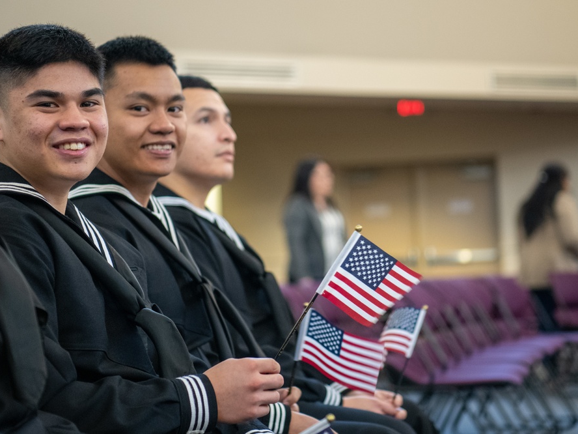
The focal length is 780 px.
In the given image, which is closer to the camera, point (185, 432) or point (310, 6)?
point (185, 432)

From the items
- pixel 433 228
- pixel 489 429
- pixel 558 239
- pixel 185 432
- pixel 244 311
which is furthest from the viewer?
pixel 433 228

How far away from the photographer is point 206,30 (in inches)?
308

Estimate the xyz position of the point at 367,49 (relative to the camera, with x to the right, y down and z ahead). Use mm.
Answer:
(842, -1799, 8343)

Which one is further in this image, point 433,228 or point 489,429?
point 433,228

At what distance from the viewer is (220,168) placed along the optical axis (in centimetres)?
301

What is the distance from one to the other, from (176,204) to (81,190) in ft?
1.82

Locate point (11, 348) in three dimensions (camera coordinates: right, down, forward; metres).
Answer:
(-0.45, 0.21, 1.26)

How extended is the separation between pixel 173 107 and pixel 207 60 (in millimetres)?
5251

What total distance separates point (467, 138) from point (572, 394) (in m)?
4.37

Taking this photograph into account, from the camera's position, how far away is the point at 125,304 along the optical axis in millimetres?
1708

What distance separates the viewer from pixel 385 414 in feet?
8.75

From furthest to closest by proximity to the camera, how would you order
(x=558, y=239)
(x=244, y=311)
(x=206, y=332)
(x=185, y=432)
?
(x=558, y=239) > (x=244, y=311) > (x=206, y=332) > (x=185, y=432)

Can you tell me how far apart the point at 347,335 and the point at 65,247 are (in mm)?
1213

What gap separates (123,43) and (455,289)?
4080 millimetres

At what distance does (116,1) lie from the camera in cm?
748

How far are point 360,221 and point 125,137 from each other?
8.77 metres

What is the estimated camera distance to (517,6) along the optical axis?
351 inches

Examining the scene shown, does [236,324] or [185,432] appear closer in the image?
[185,432]

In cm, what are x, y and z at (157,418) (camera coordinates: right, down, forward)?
(-27, 41, 158)

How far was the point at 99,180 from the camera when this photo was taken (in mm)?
2406

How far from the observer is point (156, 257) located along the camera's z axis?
2.29 meters

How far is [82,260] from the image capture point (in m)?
1.69
